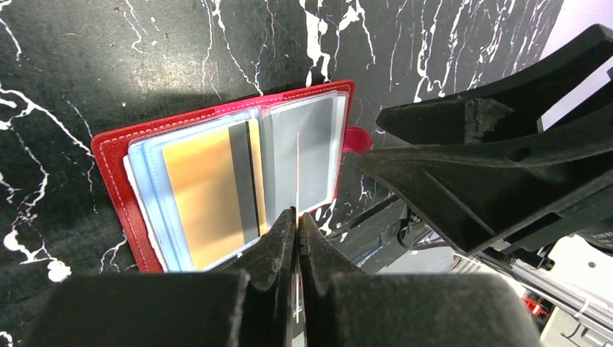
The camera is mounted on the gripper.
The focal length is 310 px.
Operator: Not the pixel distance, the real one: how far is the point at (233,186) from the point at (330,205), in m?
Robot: about 0.123m
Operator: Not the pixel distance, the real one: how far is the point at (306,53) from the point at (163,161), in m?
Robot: about 0.105m
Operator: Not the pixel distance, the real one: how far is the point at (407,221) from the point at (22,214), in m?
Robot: about 0.394m
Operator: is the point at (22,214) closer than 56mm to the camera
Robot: no
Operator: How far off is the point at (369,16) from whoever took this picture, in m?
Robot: about 0.212m
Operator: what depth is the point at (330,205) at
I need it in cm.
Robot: about 28.4cm
